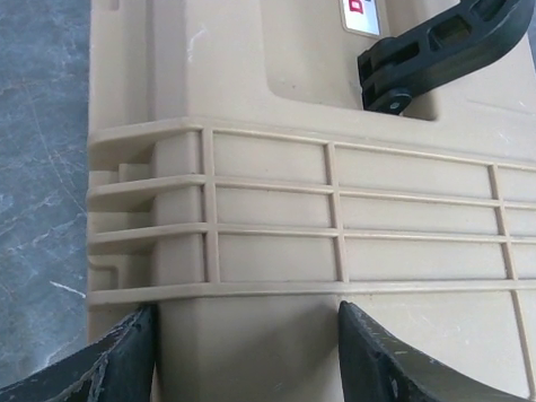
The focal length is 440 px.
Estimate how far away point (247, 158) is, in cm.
14.5
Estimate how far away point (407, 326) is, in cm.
15.7
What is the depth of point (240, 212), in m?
0.140
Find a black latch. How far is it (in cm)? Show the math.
Pixel: (473, 33)
Edges: (432, 18), (463, 75)
Size in pixels = √((463 - 432)² + (75 - 18)²) = 65 px
Physical size ≈ 2.5 cm
Depth = focal length · physical size / size in pixels = 440 · 2.5 / 65 = 16.9 cm
